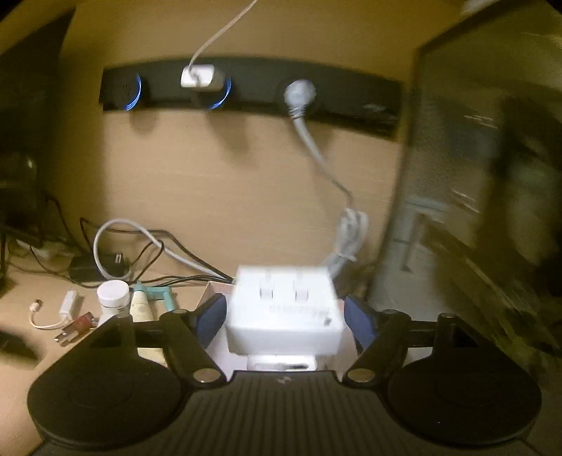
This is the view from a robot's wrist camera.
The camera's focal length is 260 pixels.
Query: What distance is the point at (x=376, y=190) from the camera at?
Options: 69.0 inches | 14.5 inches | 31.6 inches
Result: 14.5 inches
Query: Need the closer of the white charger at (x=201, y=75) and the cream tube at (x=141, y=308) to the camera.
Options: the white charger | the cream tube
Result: the white charger
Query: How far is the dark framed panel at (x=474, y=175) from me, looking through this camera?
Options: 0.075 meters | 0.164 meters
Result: 0.164 meters
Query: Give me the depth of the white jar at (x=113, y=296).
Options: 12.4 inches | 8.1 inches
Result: 12.4 inches
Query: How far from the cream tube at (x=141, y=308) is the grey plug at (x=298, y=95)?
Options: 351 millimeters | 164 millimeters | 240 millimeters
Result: 351 millimeters
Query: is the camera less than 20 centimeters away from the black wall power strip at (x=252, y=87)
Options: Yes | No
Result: No
